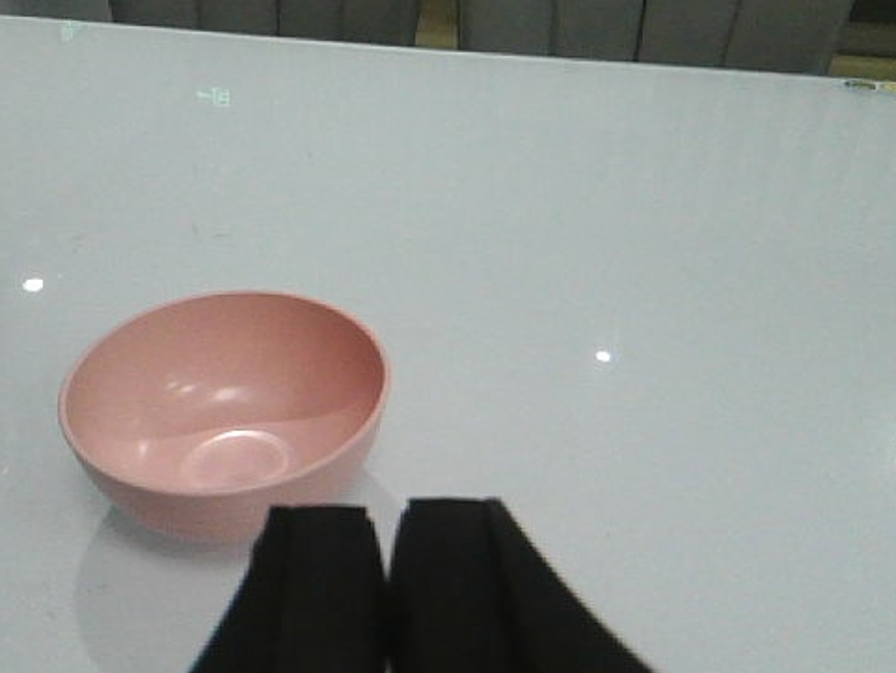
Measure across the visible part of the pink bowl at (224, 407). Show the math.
Physical size ≈ 13.2 cm
Edge pixels: (90, 473), (377, 343)
Size in pixels = sqrt((377 - 90)^2 + (473 - 343)^2) = 315 px
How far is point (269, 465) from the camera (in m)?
0.41
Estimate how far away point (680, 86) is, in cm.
82.7
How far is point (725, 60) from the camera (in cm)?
119.2
